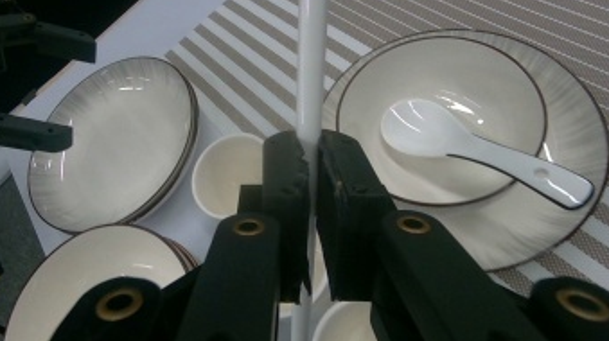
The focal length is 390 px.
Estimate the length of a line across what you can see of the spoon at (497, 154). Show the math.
Real size ≈ 12.8 cm
Edges: (383, 115), (592, 187)
Apparent size = √((592 − 383)² + (187 − 115)²) = 221 px
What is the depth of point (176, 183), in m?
0.320
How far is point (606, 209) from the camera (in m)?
0.241
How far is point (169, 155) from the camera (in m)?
0.360
